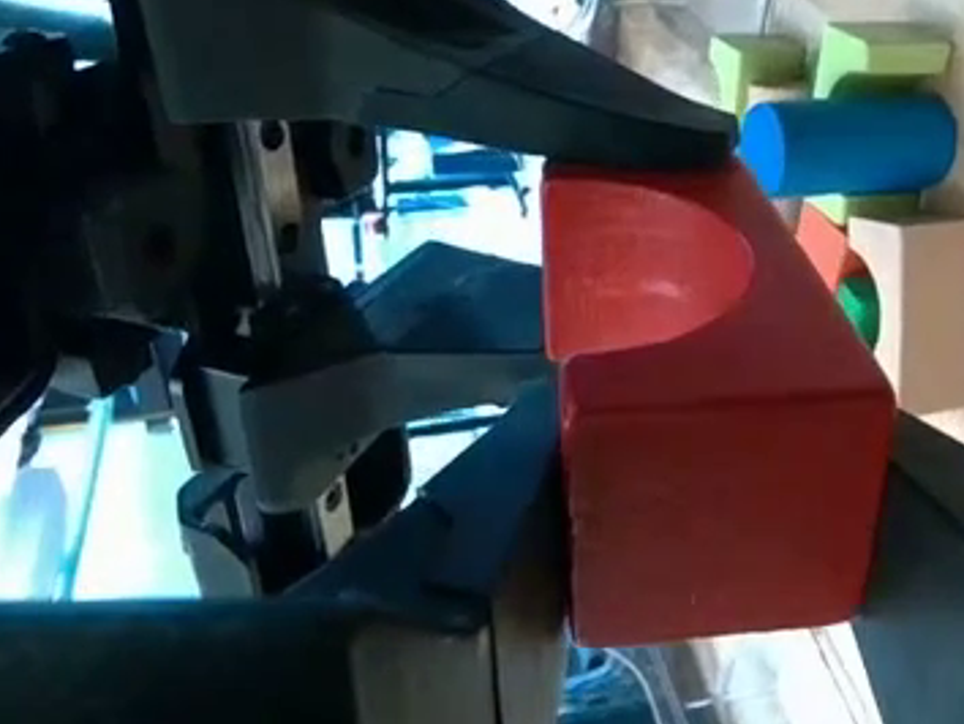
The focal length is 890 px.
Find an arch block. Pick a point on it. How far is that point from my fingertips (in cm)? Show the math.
Where the fingertips would meet: at (694, 429), depth ~ 11.0 cm
Arch block: at (684, 540), depth ~ 8.1 cm
Forward = object depth - fingertip depth = 8.1 - 11.0 = -2.9 cm
Right of the fingertips ~ -0.3 cm
Down from the fingertips ~ 0.5 cm
Distance = sqrt(forward**2 + right**2 + down**2) = sqrt((-2.9)**2 + (-0.3)**2 + 0.5**2) = 3.0 cm
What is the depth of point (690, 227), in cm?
11.1
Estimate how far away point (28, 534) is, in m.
3.083
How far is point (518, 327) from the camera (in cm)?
14.8
